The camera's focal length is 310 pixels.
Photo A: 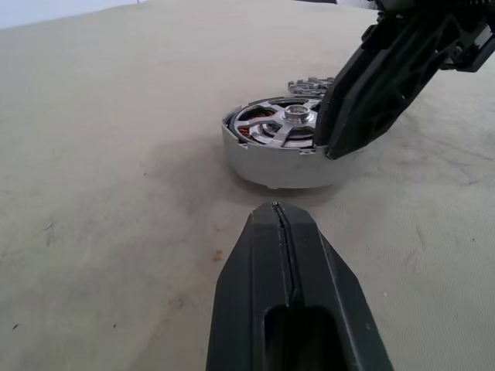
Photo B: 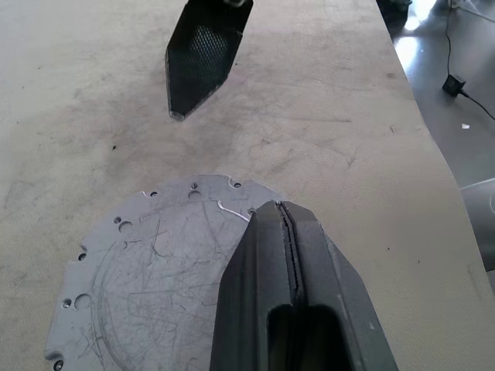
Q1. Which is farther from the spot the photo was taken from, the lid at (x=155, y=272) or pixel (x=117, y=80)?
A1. pixel (x=117, y=80)

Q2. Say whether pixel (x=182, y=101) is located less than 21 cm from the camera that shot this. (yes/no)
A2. yes

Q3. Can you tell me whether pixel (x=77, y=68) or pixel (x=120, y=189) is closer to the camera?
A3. pixel (x=120, y=189)

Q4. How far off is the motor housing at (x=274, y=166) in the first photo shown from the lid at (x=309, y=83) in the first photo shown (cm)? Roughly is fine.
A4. 13 cm

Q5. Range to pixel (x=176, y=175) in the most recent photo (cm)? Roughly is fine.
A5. 14 cm

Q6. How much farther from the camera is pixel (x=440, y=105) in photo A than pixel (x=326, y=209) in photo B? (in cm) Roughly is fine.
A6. 14 cm

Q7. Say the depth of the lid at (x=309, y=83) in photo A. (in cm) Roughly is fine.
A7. 26 cm

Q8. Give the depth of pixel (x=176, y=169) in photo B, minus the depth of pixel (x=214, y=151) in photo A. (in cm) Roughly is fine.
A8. -8 cm

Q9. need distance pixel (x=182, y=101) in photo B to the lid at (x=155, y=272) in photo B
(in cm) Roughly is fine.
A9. 7 cm

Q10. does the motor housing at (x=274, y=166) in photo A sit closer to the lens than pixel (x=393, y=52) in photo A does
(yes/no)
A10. no

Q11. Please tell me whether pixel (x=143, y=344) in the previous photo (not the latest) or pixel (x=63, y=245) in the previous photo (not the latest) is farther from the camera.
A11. pixel (x=63, y=245) in the previous photo (not the latest)

